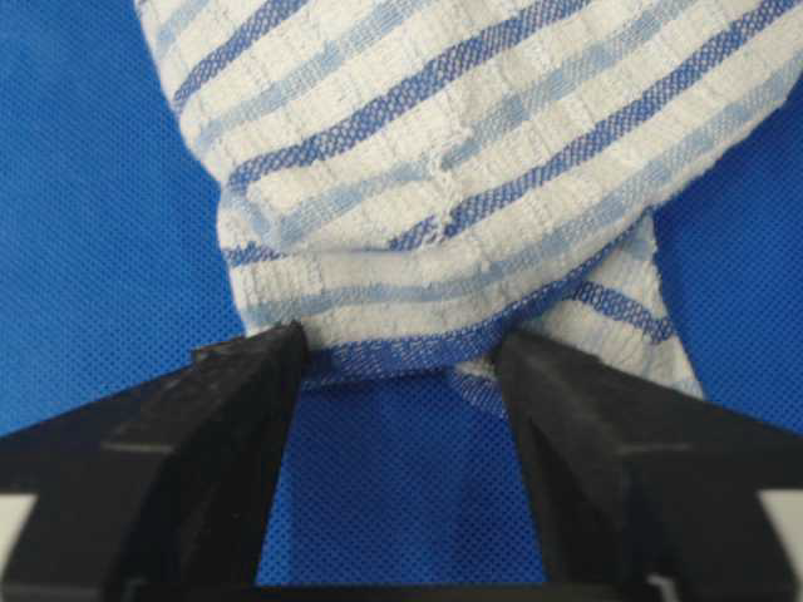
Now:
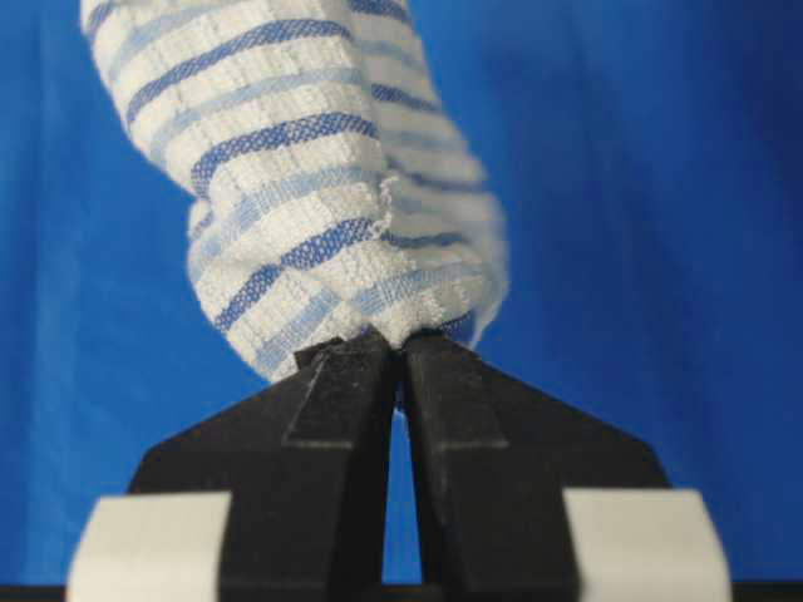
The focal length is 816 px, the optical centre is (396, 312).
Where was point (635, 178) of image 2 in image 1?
out of view
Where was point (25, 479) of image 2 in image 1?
out of view
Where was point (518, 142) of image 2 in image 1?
out of view
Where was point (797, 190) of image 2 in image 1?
out of view
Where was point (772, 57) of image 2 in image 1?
out of view
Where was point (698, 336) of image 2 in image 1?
out of view
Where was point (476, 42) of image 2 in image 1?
out of view
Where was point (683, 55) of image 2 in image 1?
out of view
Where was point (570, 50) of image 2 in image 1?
out of view
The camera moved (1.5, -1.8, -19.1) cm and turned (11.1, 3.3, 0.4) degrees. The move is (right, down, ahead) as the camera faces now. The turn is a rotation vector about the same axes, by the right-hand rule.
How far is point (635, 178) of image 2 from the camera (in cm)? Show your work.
Match in image 1: out of view, so can't triangulate
Depth by eye ~ 42.0 cm
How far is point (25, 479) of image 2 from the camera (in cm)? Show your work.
Match in image 1: out of view, so can't triangulate
Depth by eye ~ 34.2 cm
